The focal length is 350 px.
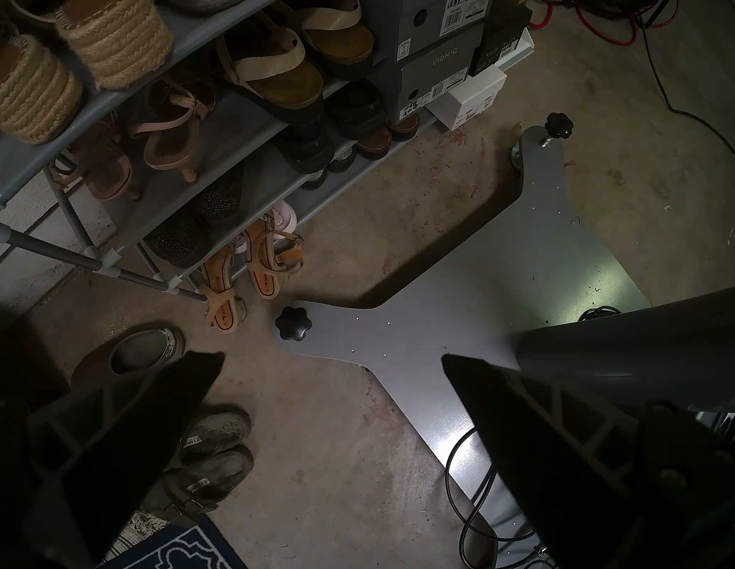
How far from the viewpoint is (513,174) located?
0.799 metres

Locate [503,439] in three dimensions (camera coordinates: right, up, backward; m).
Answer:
(0.032, -0.036, -0.080)

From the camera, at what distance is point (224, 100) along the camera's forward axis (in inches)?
15.67

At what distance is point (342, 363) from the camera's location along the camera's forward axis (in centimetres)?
71.0

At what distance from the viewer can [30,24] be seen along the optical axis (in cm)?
15.8

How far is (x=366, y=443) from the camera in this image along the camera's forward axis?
683 millimetres

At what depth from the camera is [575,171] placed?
799mm

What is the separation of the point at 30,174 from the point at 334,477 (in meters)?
0.686

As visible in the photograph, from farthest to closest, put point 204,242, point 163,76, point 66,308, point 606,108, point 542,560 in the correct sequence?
1. point 606,108
2. point 66,308
3. point 542,560
4. point 204,242
5. point 163,76

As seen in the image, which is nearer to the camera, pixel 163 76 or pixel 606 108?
pixel 163 76

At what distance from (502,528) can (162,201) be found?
2.450 ft

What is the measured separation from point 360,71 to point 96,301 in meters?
0.747

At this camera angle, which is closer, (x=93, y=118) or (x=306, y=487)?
(x=93, y=118)

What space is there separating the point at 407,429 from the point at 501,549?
0.900 feet

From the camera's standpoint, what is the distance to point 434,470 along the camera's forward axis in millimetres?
681

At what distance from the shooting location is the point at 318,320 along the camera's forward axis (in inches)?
24.77

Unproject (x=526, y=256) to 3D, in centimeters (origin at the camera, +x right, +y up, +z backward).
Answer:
(31.4, 5.3, -68.0)

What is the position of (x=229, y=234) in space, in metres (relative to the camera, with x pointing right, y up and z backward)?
(-0.218, 0.080, -0.526)

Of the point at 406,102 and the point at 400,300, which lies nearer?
the point at 406,102

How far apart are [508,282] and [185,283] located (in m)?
0.637

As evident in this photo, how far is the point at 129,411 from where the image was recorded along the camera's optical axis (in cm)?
6.9

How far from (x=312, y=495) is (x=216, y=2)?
76.9cm

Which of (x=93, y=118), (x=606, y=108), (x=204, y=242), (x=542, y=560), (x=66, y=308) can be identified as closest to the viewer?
(x=93, y=118)
